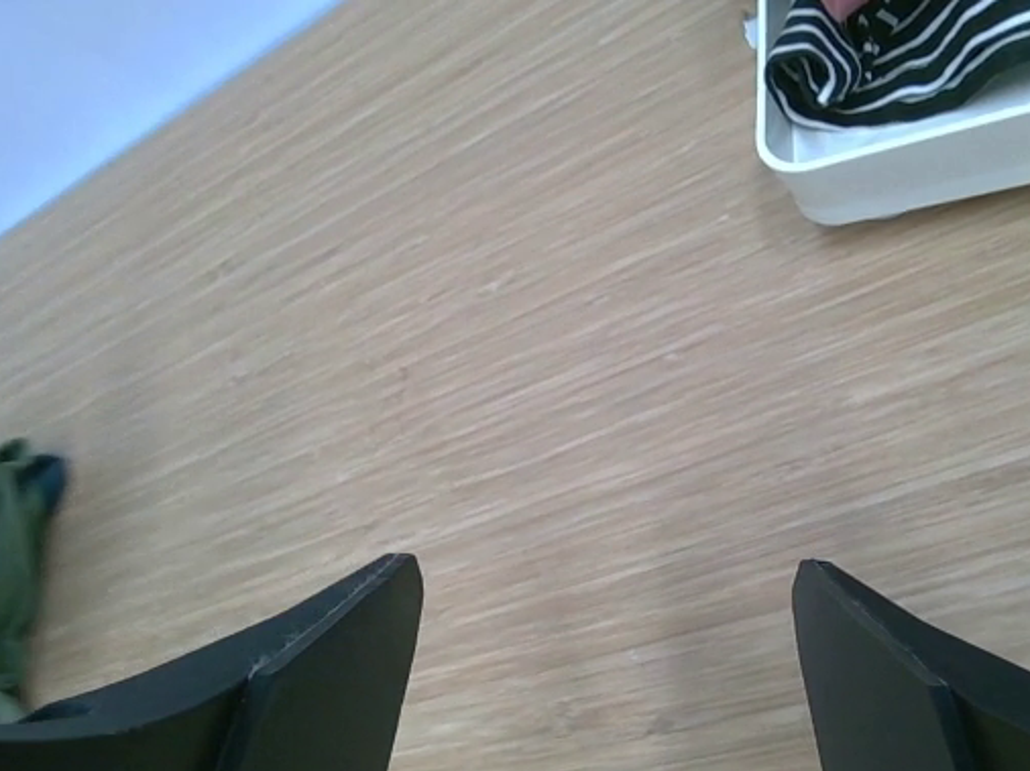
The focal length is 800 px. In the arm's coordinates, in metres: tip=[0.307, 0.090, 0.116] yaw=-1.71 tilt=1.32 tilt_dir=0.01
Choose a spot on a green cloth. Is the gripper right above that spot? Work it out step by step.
Green cloth: pixel (13, 487)
Spot straight below the gripper: (775, 672)
Gap right in the picture ≈ -0.400 m
Gap up in the picture ≈ 0.122 m
Picture right, in the arm's axes = (cos(yaw), sin(yaw)) = (cos(-1.71), sin(-1.71)) = (-0.139, -0.990)
Picture up, in the arm's axes = (-sin(yaw), cos(yaw)) = (0.990, -0.139)
Move = gap right × picture right + gap up × picture up = -0.400 × (-0.139, -0.990) + 0.122 × (0.990, -0.139) = (0.176, 0.379) m
Target = tip + move = (0.307, 0.090) + (0.176, 0.379) = (0.483, 0.469) m
Length of the move = √(0.176² + 0.379²) = 0.418 m
Lined up (within 0.02 m)? 0.418 ≥ 0.02, so no
